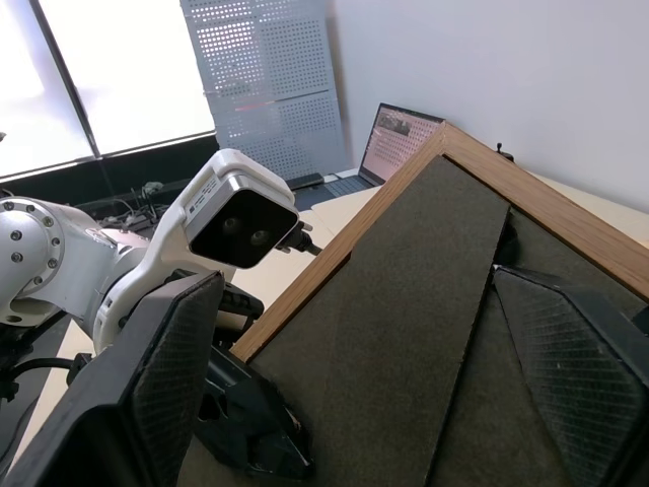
- viewer distance to the spot at pixel (226, 49): 1191 mm
- the spot at pixel (275, 207) / the spot at pixel (535, 427) distance: 126 mm
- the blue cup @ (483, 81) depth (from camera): not in this picture
